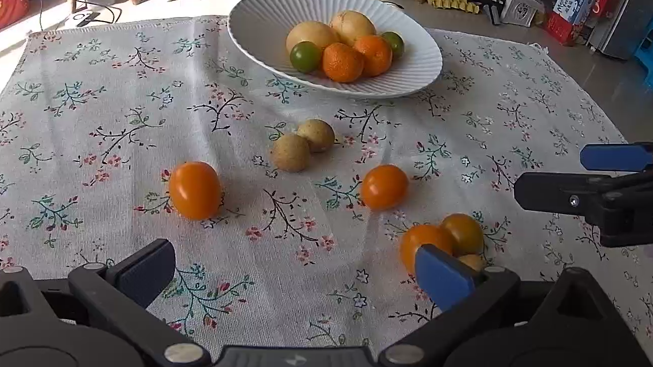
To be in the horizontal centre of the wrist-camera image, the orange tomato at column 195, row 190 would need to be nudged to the right.
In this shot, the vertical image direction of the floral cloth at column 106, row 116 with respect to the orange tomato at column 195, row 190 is up.
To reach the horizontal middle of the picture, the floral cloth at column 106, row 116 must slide right.
